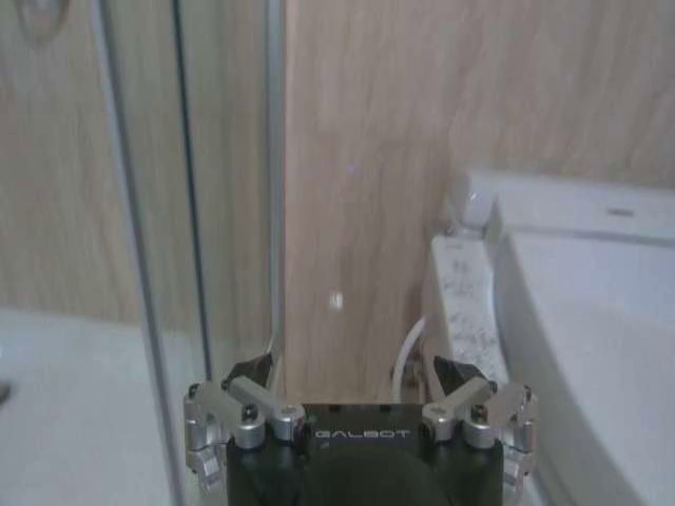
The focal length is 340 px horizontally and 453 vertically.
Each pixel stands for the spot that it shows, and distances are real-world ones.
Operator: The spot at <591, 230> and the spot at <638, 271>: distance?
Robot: 70 millimeters
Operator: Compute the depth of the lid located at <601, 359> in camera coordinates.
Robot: 360 millimeters
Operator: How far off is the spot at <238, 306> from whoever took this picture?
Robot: 725 millimeters
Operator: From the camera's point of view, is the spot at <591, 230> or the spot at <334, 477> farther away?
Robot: the spot at <591, 230>
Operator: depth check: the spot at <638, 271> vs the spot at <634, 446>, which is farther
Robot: the spot at <638, 271>
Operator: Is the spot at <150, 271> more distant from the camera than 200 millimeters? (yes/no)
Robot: yes
